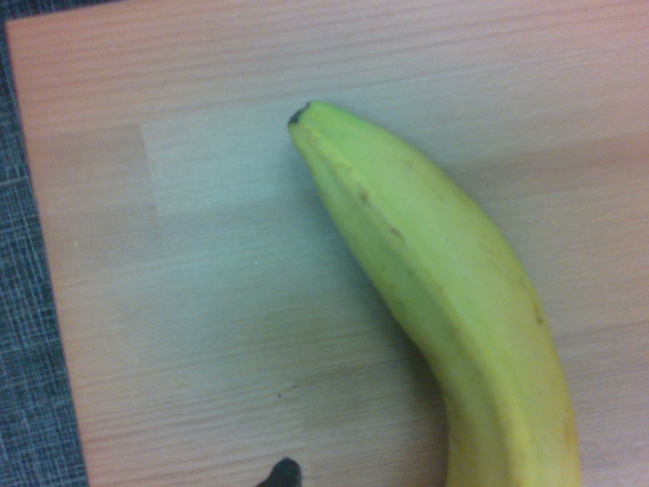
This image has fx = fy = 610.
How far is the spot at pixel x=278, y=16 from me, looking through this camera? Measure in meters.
I'd estimate 0.198 m.
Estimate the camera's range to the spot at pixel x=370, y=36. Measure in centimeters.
19.8 cm.
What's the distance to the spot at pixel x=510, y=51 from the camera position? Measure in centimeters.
About 19.8 cm.
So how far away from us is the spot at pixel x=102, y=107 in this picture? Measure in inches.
It's about 7.8 in away.
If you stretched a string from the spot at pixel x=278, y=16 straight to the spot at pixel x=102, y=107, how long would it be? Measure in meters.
Around 0.063 m, point to point.
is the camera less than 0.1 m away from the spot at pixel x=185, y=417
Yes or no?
no
